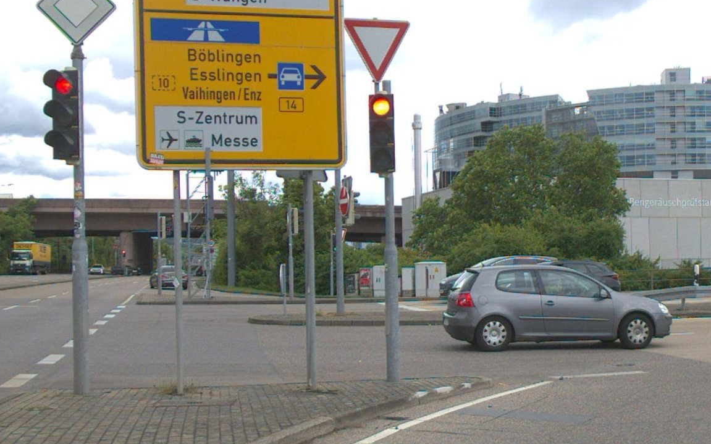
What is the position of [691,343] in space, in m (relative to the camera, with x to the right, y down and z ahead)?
(6.34, 2.18, 18.30)

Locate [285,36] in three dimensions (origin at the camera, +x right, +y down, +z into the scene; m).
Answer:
(-0.77, -1.96, 11.29)

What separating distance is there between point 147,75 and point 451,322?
775 cm

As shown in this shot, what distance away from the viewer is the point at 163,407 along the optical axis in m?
9.98

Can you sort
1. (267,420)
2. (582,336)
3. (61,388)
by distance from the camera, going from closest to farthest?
(267,420) → (61,388) → (582,336)

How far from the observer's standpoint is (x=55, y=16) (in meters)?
11.1

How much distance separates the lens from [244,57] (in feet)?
36.9

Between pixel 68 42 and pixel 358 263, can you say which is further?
pixel 358 263

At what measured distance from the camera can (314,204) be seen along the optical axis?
58.4 meters

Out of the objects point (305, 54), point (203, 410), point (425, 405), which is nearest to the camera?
point (203, 410)

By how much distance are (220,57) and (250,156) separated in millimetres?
1076

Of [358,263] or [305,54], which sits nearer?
[305,54]

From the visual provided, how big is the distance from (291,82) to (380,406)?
3.67 meters

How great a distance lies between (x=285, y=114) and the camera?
11.2 m

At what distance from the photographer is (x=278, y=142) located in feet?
36.7

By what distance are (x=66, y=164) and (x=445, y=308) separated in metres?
8.10

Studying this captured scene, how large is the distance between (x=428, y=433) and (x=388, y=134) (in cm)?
424

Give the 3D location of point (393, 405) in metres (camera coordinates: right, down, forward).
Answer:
(0.38, 1.75, 9.92)

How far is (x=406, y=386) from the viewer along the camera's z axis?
11.7 meters

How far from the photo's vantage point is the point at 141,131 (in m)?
11.0

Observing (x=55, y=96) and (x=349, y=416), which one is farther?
(x=55, y=96)

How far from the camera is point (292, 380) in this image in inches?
533

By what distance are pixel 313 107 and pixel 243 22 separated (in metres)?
1.15
